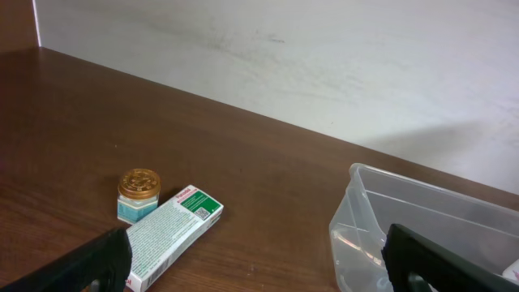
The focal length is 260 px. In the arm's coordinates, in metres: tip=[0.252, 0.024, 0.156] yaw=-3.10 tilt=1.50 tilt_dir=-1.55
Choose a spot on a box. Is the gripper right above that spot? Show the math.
Box: pixel (163, 234)
Where the gripper would land: below the image
Gap right in the image ≈ -0.054 m
Gap up in the image ≈ 0.107 m
Image right, in the arm's axes = (cos(yaw), sin(yaw)) = (cos(-3.10), sin(-3.10)) = (-0.999, -0.042)
Image up, in the arm's axes = (-sin(yaw), cos(yaw)) = (0.042, -0.999)
Move = gap right · image right + gap up · image up = -0.054 · (-0.999, -0.042) + 0.107 · (0.042, -0.999) = (0.058, -0.105) m
Target = tip + move = (0.252, 0.024) + (0.058, -0.105) = (0.310, -0.081) m
Distance to move = √(0.058² + (-0.105)²) = 0.120 m
Lined up (within 0.02 m)? 0.120 ≥ 0.02, so no
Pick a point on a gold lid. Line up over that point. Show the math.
Gold lid: pixel (139, 182)
Where the gripper would land: below the image
Gap right in the image ≈ -0.092 m
Gap up in the image ≈ 0.145 m
Image right, in the arm's axes = (cos(yaw), sin(yaw)) = (cos(-3.10), sin(-3.10)) = (-0.999, -0.042)
Image up, in the arm's axes = (-sin(yaw), cos(yaw)) = (0.042, -0.999)
Move = gap right · image right + gap up · image up = -0.092 · (-0.999, -0.042) + 0.145 · (0.042, -0.999) = (0.098, -0.141) m
Target = tip + move = (0.252, 0.024) + (0.098, -0.141) = (0.350, -0.117) m
Distance to move = √(0.098² + (-0.141)²) = 0.172 m
Lined up already (within 0.02 m)? 0.172 ≥ 0.02, so no
